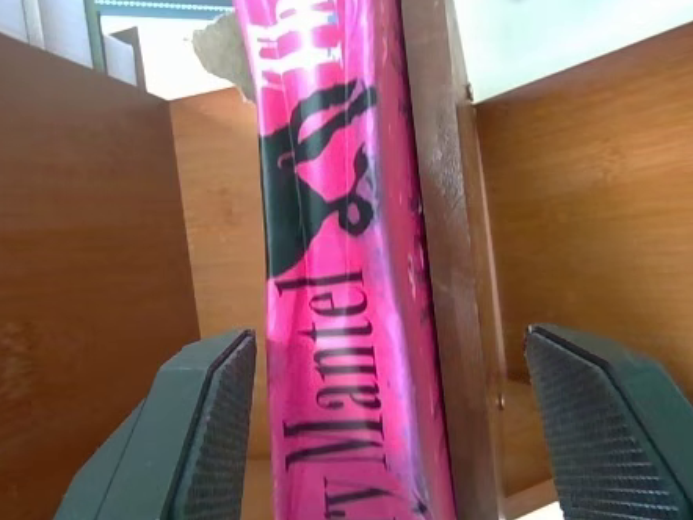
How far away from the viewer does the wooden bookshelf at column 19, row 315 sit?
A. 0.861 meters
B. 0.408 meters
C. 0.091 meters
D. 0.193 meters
D.
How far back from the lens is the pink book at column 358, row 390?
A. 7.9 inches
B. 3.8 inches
B.
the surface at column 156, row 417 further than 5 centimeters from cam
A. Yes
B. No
A.
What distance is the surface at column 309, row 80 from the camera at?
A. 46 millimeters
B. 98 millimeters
B.
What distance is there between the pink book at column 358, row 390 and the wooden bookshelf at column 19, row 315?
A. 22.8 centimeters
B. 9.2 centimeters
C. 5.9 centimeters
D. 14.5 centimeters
D.
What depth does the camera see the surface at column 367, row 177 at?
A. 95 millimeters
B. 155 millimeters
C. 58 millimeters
A.
